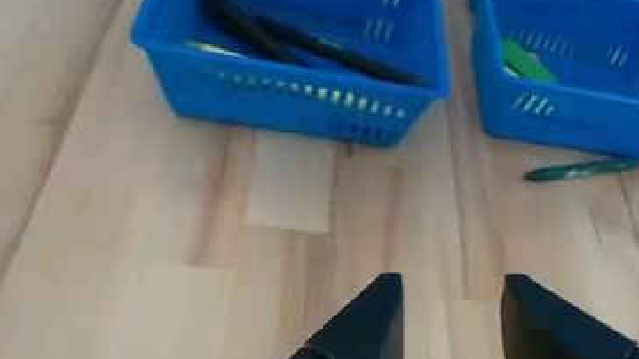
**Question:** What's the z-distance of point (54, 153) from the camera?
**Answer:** Around 30.2 centimetres

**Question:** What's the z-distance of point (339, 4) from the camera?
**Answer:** Around 37.2 centimetres

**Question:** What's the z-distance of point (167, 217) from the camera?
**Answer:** Around 28.8 centimetres

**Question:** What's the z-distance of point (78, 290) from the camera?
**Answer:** Around 26.0 centimetres

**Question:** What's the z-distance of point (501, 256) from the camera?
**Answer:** Around 29.9 centimetres

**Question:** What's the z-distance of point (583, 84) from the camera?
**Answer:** Around 39.5 centimetres

